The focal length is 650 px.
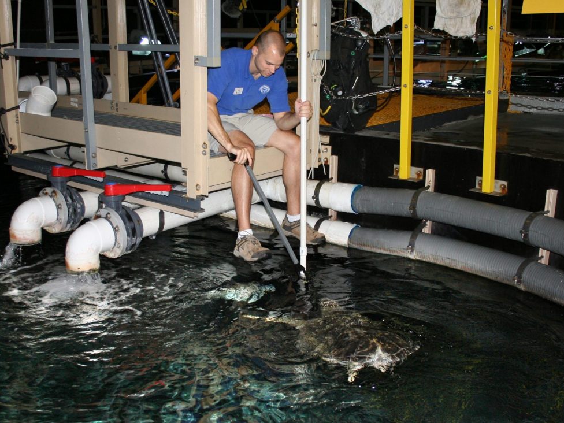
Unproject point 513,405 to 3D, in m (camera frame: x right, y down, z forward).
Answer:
(1.07, 0.90, 3.03)

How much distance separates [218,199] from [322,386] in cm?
240

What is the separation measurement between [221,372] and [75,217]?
8.38ft

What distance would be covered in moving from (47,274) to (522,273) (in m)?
3.28

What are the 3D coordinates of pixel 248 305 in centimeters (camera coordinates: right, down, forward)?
(-22, 60, 414)

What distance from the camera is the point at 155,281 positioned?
4553 millimetres

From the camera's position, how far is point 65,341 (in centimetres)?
365

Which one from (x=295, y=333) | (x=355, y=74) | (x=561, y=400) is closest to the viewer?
(x=561, y=400)

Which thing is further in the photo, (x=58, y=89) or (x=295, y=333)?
(x=58, y=89)

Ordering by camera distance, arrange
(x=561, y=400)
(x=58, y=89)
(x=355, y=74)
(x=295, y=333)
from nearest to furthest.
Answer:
(x=561, y=400)
(x=295, y=333)
(x=355, y=74)
(x=58, y=89)

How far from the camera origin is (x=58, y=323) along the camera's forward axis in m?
3.87

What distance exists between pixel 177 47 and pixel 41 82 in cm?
330

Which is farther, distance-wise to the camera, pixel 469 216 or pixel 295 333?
pixel 469 216

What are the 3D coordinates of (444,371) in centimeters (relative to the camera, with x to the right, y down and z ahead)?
(83, 82, 333)

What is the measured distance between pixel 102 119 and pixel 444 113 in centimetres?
315

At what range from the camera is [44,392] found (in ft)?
10.3

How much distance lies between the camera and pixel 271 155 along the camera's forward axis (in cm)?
498

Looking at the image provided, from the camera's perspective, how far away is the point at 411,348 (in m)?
3.57

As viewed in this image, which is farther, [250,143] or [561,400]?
[250,143]

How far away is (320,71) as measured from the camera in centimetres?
480

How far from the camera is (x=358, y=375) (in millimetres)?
3286

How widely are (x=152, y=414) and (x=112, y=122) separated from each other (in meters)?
2.78

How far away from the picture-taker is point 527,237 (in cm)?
428
